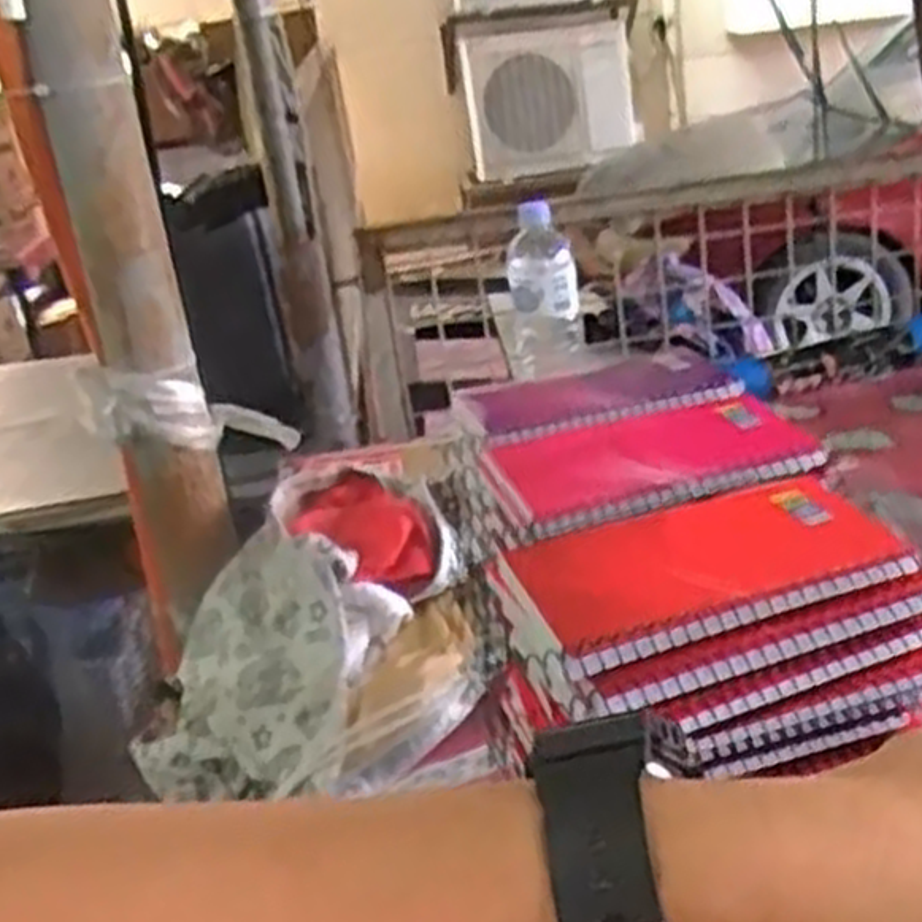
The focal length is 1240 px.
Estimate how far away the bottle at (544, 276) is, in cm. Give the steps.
Edge pixels: (530, 200), (553, 373)
Real size ≈ 18.9 cm
Size in the image = √((553 - 530)² + (373 - 200)²) = 175 px
Distance from the camera = focal length · real size / size in the image = 1240 · 18.9 / 175 = 133.9 cm
